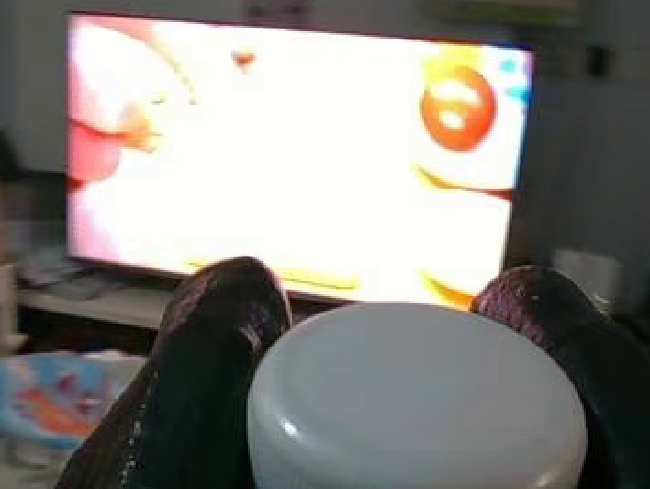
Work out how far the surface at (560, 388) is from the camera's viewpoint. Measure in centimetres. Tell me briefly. Roughly 6.7 centimeters.
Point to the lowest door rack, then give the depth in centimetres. I can't find the lowest door rack in this picture.
